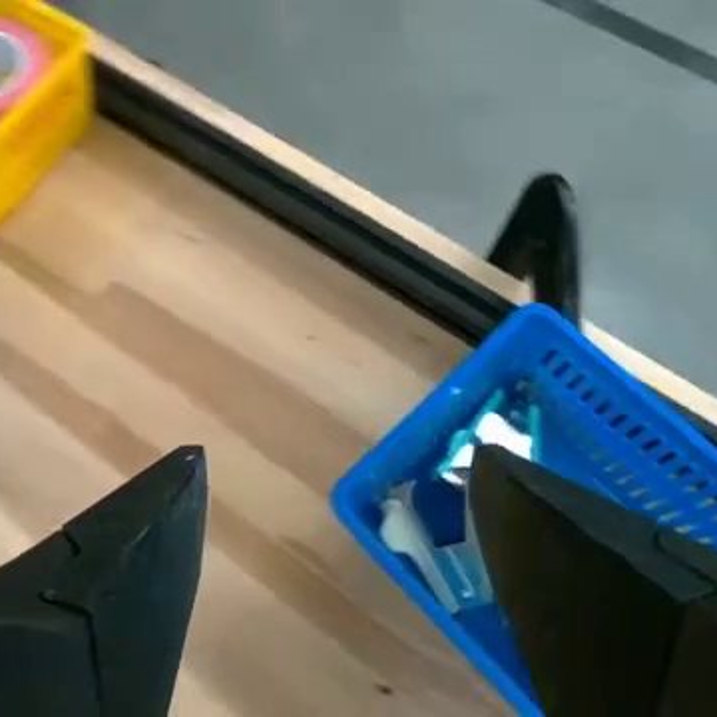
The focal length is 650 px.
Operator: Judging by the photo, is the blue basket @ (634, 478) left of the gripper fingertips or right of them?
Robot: Right
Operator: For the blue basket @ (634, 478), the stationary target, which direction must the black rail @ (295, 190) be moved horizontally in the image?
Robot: Right
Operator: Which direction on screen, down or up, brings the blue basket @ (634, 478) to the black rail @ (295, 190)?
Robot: Up
